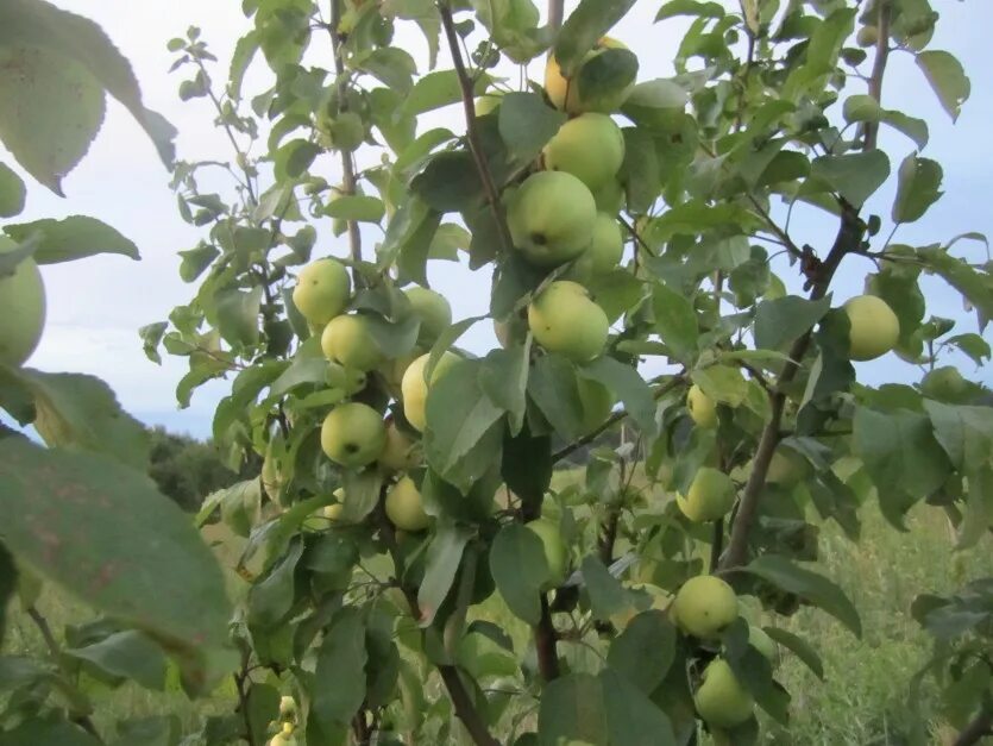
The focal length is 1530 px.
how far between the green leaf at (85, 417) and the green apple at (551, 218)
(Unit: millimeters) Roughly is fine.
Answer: Estimated: 363 mm.
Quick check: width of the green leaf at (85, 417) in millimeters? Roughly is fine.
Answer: Looks like 36 mm.
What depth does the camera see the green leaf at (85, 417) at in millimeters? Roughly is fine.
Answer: I'd say 727 mm.
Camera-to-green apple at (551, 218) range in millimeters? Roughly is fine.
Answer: About 980 mm.
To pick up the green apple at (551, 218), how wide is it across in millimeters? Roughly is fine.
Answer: 62 mm or so.
